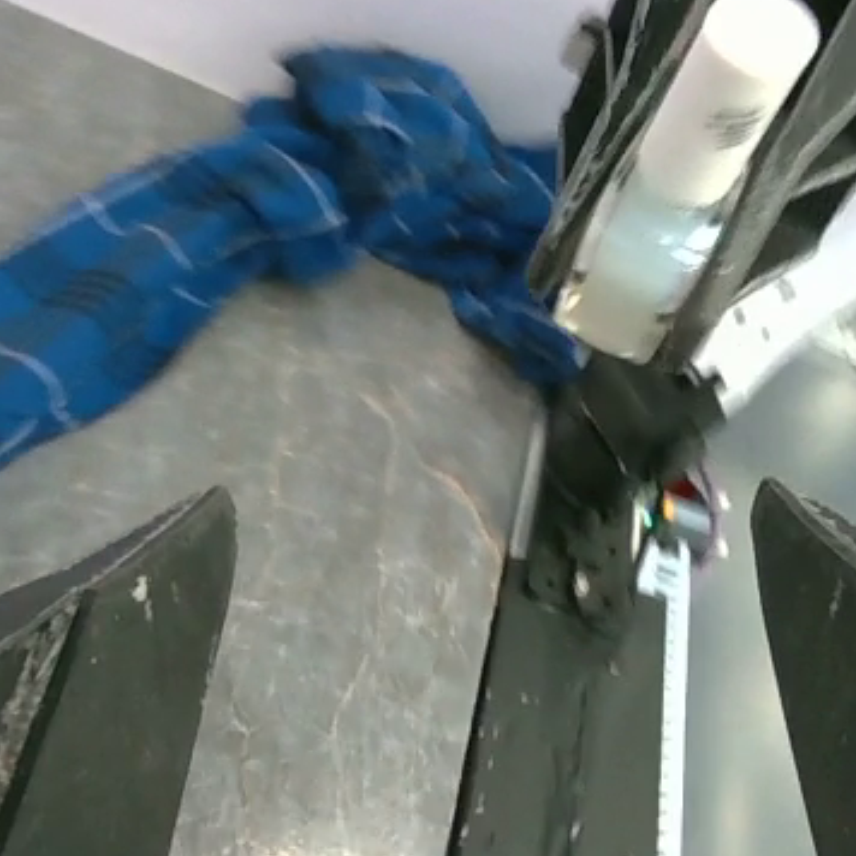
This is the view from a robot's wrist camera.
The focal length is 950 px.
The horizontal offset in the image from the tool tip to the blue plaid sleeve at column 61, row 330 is 0.244 m left.
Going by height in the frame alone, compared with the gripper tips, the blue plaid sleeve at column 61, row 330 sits higher.
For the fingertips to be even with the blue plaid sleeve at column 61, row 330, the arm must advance 0.277 m.
